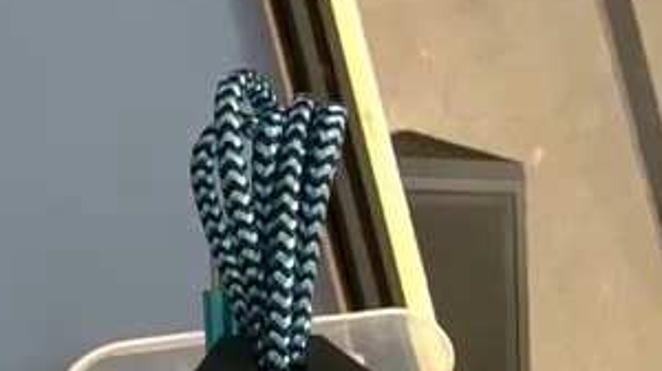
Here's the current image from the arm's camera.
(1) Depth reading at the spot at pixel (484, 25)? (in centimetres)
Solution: About 142.0 cm.
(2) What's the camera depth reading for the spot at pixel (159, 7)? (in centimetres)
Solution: Roughly 31.7 cm from the viewpoint.
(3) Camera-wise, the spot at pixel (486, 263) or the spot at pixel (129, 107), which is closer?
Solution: The spot at pixel (129, 107) is the nearer one.
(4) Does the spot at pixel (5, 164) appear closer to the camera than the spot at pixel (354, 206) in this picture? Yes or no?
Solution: Yes
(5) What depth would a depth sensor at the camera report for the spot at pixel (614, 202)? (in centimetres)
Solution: The camera is 151.3 cm from the spot at pixel (614, 202).
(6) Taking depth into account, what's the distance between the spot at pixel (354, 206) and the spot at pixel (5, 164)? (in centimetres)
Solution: About 15.8 cm.
